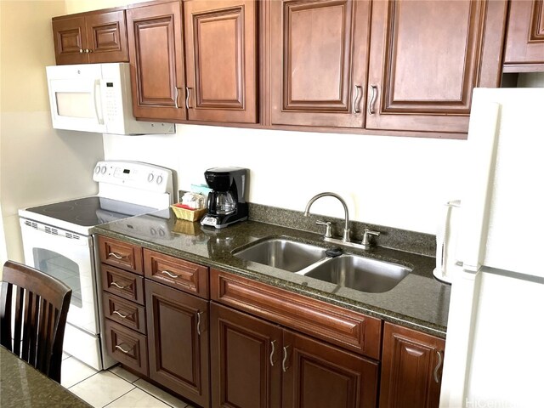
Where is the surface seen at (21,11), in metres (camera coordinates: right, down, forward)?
(-1.52, -1.17, 2.75)

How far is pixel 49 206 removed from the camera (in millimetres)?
2951

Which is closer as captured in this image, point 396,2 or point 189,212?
point 396,2

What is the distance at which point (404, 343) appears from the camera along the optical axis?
1513mm

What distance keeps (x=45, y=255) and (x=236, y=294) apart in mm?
1539

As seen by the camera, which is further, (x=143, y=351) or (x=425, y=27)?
(x=143, y=351)

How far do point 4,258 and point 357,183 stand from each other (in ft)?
7.69

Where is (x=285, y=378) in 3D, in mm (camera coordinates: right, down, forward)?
(54, 712, 1850)

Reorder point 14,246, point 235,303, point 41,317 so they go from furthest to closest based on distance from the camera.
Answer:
point 14,246, point 235,303, point 41,317

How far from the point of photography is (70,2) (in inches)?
119

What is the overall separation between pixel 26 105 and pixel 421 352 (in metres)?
2.71

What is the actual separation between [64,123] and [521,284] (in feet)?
8.93

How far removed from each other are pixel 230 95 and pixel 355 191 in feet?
2.46

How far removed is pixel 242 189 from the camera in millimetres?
2537

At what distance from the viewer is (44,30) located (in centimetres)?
288

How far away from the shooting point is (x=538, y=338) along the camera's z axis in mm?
1126

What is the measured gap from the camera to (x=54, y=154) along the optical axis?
10.1 feet

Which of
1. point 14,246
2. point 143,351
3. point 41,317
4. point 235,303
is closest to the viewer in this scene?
point 41,317

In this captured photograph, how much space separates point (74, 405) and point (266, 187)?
5.17 feet

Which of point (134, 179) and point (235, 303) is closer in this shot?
point (235, 303)

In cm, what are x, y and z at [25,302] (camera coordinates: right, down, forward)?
(-83, 33, 153)

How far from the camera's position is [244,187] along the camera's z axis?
2559 millimetres

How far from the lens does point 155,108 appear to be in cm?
247
